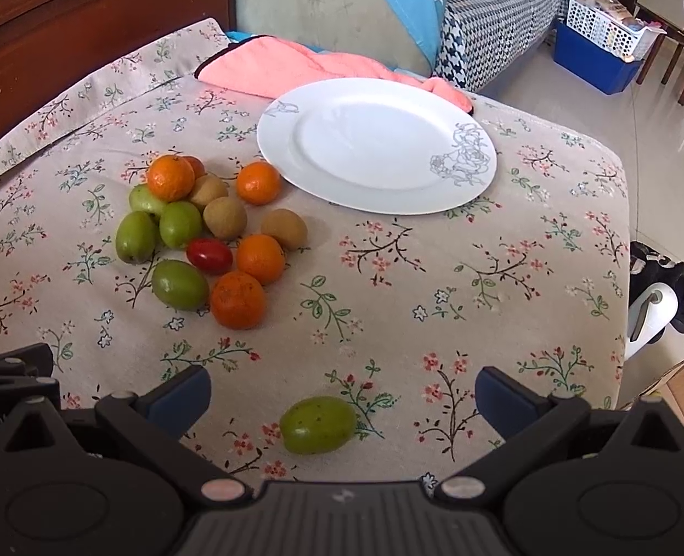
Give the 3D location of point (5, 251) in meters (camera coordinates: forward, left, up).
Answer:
(0.243, 0.268, 0.021)

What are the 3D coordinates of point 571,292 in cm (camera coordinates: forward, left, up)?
(26.3, -16.7, -1.1)

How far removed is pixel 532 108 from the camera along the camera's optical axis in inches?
45.16

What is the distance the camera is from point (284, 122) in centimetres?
33.5

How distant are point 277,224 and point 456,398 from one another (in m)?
0.148

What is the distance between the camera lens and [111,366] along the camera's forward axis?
0.667 feet

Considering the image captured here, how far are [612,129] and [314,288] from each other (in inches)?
56.53

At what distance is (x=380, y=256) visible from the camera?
10.42 inches

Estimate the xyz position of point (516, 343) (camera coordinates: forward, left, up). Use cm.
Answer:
(23.5, -10.8, -4.1)

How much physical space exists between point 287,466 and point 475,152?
0.936 feet

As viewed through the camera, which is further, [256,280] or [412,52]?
[412,52]

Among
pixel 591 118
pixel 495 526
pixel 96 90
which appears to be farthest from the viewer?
pixel 591 118

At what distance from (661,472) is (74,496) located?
0.097m

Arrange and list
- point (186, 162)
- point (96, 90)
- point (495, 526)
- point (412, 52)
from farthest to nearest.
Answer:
point (412, 52) > point (96, 90) > point (186, 162) > point (495, 526)

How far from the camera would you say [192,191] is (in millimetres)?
261

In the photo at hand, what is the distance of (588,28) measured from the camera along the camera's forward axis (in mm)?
1229

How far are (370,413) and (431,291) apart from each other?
0.290 feet

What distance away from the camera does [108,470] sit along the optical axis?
54mm

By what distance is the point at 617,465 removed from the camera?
0.054 m

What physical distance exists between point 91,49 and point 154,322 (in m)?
0.364

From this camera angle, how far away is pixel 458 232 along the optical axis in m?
0.286

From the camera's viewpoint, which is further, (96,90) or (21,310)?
(96,90)
